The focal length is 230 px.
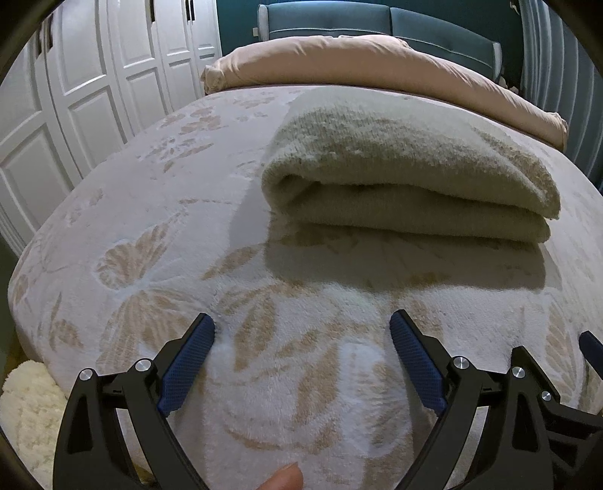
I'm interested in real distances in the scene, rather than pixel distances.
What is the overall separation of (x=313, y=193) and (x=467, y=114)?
8.68 inches

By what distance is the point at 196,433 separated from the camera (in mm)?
69

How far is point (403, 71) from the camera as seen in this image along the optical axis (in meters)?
0.544

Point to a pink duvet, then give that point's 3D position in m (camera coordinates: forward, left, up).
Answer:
(358,63), at (0.561, -0.179, 0.617)

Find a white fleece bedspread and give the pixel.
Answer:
(150, 242)

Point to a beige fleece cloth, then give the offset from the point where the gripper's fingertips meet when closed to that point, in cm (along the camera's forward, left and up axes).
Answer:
[406, 181], offset (-1.5, -5.7, 7.4)

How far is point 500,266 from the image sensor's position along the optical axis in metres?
0.120

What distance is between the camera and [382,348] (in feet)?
0.312

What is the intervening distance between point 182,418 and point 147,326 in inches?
2.11

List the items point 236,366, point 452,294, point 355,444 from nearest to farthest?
point 355,444, point 236,366, point 452,294

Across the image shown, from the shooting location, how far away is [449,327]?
0.099m

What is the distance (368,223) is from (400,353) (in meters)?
0.077

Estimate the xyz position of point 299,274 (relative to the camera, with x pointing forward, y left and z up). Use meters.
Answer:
(0.123, 0.002, -0.012)

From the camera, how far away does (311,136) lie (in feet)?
0.386

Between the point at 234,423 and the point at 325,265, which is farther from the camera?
the point at 325,265

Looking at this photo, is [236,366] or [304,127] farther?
[304,127]

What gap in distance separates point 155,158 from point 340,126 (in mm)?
273

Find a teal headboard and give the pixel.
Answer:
[377, 22]

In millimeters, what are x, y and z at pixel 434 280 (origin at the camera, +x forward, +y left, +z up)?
(117, -75, -16)

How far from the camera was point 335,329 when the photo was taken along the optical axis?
10.3 cm

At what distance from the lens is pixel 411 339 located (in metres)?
0.084
